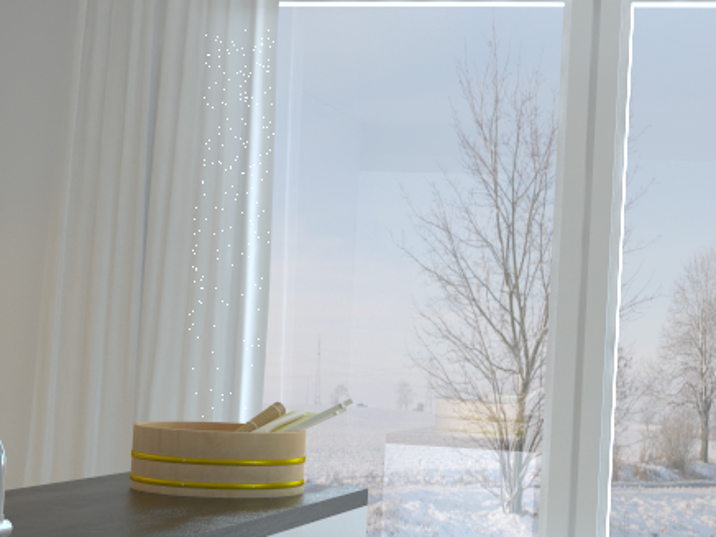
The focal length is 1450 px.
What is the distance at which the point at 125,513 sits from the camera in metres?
2.72

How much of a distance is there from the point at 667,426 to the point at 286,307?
1264 millimetres

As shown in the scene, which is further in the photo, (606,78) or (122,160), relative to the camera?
(122,160)

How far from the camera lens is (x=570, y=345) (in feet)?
14.3

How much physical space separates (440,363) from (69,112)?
143cm

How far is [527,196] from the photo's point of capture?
4472 millimetres

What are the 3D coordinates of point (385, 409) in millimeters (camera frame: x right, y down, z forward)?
(86, 443, 4560)

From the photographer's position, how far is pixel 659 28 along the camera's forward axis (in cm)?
438

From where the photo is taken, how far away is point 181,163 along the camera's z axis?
4.62 metres

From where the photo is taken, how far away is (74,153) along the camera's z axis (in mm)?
4762

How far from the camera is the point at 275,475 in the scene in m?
3.11

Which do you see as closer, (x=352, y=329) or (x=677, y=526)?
(x=677, y=526)

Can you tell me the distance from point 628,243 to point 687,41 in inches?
25.1

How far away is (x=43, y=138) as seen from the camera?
486 centimetres

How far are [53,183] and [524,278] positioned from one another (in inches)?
60.7

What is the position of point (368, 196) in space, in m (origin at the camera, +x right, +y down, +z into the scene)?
(0.04, -0.23, 4.62)

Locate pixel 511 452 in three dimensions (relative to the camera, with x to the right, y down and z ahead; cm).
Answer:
(47, 57, 443)

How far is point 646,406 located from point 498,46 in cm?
121

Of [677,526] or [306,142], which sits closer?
[677,526]

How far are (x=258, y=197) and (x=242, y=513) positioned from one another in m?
1.93

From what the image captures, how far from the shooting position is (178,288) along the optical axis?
459 cm
